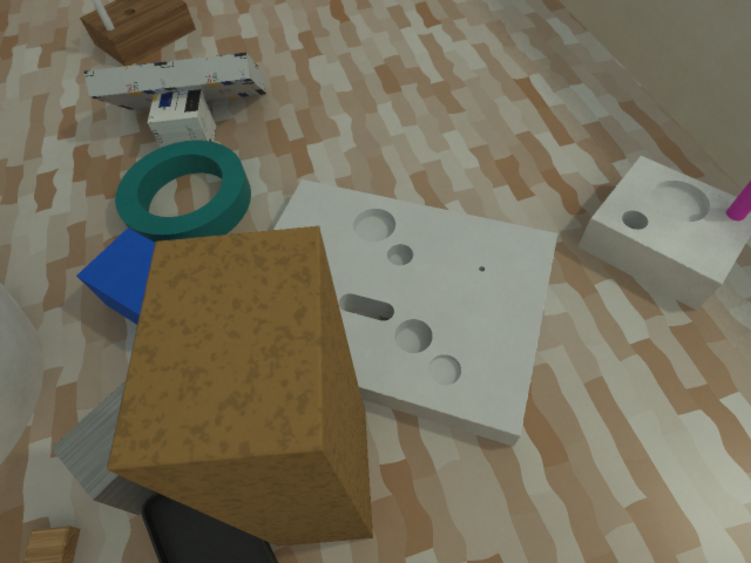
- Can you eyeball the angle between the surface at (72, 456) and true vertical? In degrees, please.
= 90
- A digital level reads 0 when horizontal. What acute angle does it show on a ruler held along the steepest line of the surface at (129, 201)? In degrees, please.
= 0
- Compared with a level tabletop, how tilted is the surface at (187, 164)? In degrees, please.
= 90
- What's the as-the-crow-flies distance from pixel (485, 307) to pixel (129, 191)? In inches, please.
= 13
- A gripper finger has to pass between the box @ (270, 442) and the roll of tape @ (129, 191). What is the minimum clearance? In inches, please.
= 7
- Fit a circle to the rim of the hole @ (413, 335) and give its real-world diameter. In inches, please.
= 1
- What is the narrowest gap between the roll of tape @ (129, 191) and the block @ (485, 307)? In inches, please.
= 2
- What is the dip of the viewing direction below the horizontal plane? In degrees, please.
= 57
